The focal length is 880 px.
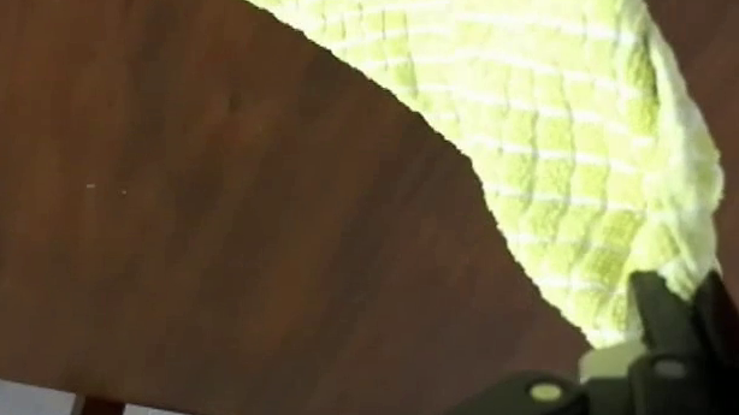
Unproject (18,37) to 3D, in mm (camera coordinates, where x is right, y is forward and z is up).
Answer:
(-150, 419, 74)

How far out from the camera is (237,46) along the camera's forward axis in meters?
0.417

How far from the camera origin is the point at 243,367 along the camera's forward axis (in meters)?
0.570

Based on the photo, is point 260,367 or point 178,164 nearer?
point 178,164

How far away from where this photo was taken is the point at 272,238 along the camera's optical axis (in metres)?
0.495

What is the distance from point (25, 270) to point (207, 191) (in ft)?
0.378

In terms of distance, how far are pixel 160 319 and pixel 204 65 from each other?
0.179 meters

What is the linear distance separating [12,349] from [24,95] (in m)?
0.183

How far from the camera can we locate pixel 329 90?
1.414ft

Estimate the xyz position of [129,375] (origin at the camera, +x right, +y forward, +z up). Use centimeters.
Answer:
(-14.4, 57.3, -10.4)

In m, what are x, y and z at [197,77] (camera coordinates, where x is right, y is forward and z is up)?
(-0.077, 0.429, 0.060)

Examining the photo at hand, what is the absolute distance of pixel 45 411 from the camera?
109.6 centimetres

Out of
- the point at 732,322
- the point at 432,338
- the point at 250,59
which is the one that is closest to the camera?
the point at 732,322

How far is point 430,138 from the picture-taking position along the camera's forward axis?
1.470ft

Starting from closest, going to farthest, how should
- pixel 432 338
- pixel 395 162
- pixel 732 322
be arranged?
pixel 732 322, pixel 395 162, pixel 432 338

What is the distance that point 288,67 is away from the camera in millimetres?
423

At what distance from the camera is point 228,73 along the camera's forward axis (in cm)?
42.7

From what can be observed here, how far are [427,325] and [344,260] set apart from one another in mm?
76

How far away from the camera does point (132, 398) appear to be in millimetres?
587

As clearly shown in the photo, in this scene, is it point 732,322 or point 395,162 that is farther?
point 395,162

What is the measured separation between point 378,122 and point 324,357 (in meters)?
0.187

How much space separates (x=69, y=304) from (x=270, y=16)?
224 mm
